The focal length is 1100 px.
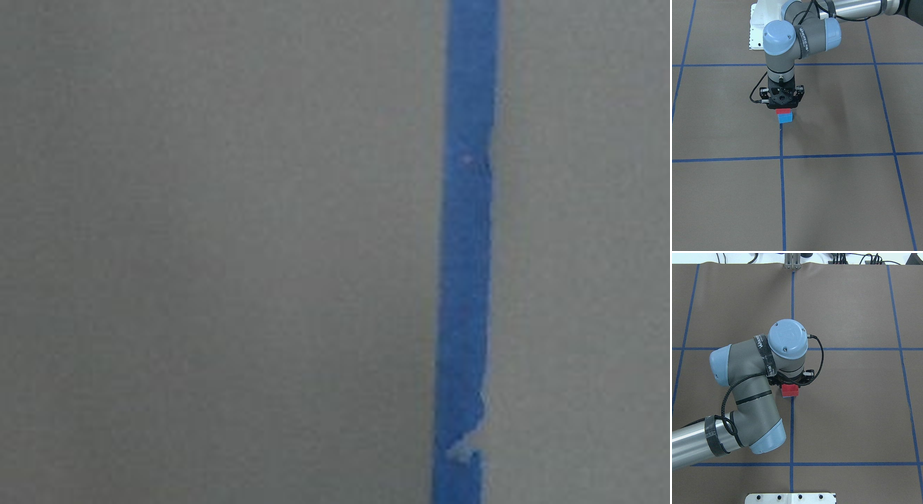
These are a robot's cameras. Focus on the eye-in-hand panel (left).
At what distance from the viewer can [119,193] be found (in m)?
0.219

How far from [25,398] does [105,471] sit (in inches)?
0.85

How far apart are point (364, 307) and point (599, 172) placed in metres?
0.053

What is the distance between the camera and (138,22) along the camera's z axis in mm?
221

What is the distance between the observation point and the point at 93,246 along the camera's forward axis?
0.218 metres

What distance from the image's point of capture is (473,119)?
0.219m

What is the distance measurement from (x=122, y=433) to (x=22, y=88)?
0.071 metres

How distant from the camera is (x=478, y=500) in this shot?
0.703 feet

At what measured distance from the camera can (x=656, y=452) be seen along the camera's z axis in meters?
0.214

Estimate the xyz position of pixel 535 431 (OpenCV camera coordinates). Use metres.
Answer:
(0.039, 0.035, 0.215)

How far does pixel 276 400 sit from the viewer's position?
216mm

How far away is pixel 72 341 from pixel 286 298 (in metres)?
0.043

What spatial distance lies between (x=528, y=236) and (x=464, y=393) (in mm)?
33

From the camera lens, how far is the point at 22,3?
0.726ft

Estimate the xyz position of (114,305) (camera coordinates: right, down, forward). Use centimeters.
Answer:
(-4.3, 1.1, 21.8)

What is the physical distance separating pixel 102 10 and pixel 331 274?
6.9 cm

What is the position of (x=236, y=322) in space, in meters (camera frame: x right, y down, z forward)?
(-0.019, 0.014, 0.217)

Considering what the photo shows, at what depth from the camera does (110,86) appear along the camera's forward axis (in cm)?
22.0
